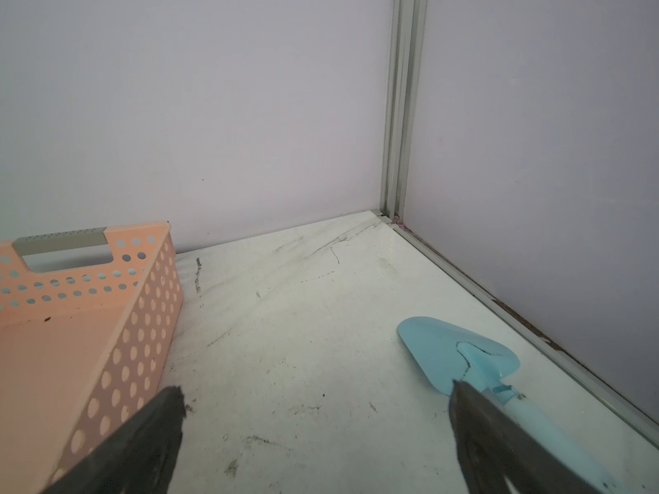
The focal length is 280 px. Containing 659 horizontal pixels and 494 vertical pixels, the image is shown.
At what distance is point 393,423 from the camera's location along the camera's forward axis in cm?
20.1

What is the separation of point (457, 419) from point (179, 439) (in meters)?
0.092

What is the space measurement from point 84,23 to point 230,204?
0.773ft

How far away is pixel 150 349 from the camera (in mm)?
203

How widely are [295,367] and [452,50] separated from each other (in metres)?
0.378

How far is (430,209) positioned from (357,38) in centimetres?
25.2

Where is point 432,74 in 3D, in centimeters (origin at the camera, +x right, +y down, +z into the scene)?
(13.6, -21.7, 37.5)

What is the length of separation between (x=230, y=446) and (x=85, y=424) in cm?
9.1

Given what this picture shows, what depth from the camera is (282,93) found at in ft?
1.205

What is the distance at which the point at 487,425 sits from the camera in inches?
3.05

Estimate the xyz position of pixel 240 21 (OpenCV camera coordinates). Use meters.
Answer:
(-0.106, -0.250, 0.313)

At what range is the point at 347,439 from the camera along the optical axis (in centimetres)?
19.2

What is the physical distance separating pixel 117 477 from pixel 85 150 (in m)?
0.377

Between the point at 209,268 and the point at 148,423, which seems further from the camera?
the point at 209,268

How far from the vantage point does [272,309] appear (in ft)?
0.945

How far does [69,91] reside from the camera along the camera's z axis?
0.913 ft

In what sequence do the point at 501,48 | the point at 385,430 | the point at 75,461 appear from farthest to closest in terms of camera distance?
1. the point at 501,48
2. the point at 385,430
3. the point at 75,461

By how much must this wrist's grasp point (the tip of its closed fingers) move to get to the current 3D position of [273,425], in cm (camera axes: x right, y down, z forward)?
(-3.3, 7.0, 10.2)

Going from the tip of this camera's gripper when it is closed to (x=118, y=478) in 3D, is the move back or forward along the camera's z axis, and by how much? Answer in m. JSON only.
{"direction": "back", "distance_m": 0.032}

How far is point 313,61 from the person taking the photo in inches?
14.42

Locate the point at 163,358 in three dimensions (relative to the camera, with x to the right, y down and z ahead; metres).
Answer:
(-0.141, 0.088, 0.228)

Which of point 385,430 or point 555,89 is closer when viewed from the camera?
point 385,430

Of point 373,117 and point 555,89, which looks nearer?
point 555,89

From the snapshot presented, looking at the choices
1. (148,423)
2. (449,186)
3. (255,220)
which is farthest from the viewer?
(255,220)

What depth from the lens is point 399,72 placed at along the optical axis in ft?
1.297

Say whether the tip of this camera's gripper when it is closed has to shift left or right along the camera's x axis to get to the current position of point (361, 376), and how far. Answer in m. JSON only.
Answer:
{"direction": "right", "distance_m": 0.032}

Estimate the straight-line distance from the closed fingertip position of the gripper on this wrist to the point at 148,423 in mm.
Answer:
48
